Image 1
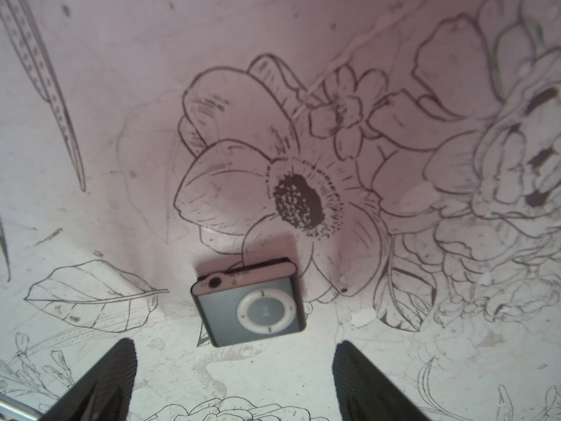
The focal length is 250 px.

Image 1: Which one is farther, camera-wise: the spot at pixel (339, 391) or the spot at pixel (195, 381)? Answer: The spot at pixel (195, 381).
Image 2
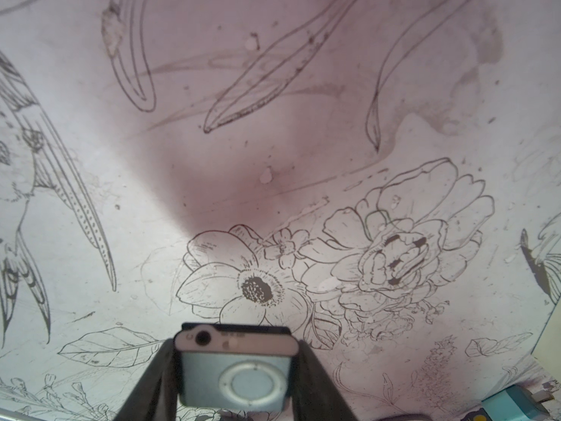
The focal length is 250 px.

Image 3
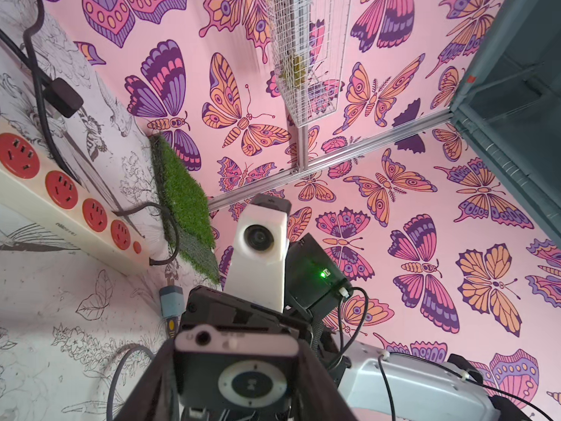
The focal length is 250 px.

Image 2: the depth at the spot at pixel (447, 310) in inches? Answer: Approximately 8.1 inches.
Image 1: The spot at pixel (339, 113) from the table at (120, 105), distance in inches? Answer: Approximately 2.5 inches.
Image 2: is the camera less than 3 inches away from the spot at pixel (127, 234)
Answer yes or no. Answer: No.
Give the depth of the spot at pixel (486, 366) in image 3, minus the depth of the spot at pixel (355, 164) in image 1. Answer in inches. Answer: 24.8 inches.
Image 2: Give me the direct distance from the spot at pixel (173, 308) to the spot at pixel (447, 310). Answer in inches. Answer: Approximately 7.5 inches.
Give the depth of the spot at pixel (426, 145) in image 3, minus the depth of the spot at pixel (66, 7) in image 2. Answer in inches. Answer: 35.7 inches.
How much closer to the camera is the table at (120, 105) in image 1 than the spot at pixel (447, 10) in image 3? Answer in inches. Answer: 23.7 inches.
